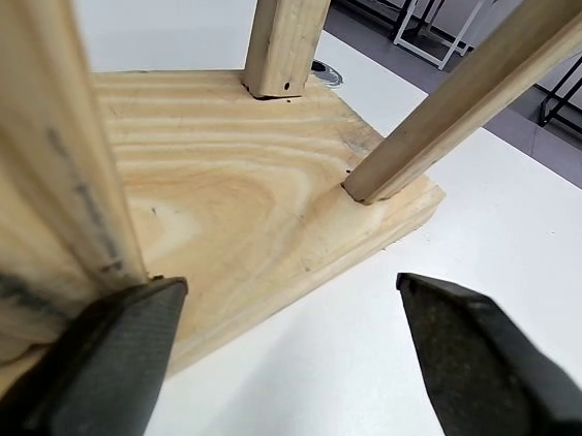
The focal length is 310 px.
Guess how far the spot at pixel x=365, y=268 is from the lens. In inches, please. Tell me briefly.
Somewhere near 6.9 inches.
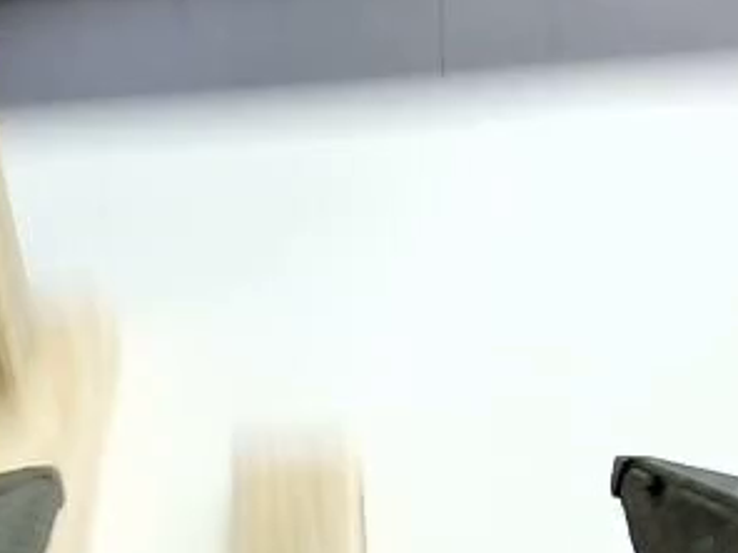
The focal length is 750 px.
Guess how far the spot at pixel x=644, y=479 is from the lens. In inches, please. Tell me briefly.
Somewhere near 3.5 inches.
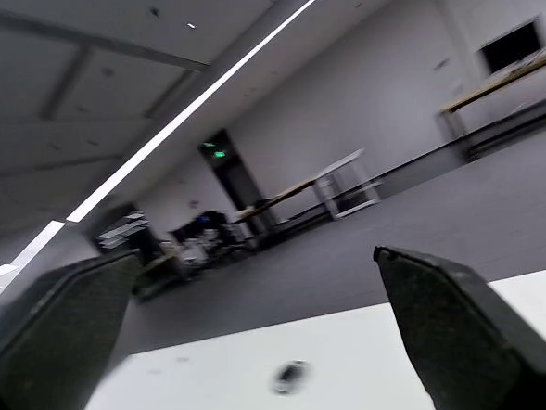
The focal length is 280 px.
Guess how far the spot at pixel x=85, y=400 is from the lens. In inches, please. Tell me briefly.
Somewhere near 2.6 inches.
